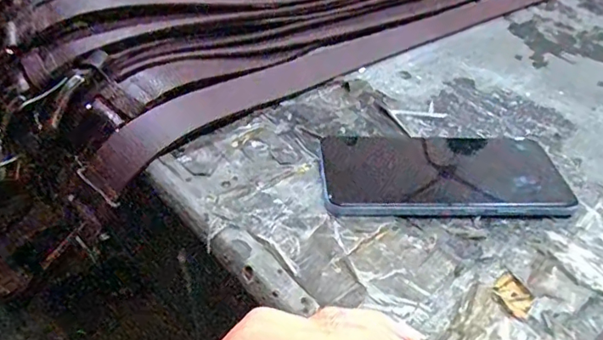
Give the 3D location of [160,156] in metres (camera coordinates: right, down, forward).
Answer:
(-0.094, -0.009, 0.340)

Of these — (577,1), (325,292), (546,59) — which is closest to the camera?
(325,292)

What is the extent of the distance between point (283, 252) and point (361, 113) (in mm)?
161

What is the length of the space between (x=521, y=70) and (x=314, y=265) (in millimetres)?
308

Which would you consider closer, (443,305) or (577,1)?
(443,305)

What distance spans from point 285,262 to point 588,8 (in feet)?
1.673

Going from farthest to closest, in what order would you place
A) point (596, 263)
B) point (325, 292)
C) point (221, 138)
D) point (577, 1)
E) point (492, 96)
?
point (577, 1) → point (492, 96) → point (221, 138) → point (596, 263) → point (325, 292)

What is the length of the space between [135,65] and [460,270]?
0.277 metres

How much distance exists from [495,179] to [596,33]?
305mm

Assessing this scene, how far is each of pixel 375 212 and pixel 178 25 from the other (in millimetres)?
234

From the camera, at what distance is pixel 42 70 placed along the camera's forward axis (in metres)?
0.385

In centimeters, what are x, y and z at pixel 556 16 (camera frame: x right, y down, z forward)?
(28.3, -17.0, 56.2)

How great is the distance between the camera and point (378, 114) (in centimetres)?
40.0

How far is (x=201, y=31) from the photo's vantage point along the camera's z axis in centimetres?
43.0

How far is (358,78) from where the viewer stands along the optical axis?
44.0cm

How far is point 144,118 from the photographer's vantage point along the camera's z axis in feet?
1.175

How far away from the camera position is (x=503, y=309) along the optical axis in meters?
0.260

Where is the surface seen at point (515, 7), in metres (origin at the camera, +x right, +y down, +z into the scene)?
(0.243, -0.185, 0.576)

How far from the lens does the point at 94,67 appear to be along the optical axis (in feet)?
1.248

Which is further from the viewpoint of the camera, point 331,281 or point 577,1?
point 577,1

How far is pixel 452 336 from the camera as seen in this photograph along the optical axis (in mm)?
247

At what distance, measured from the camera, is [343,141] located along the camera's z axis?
35.8 centimetres
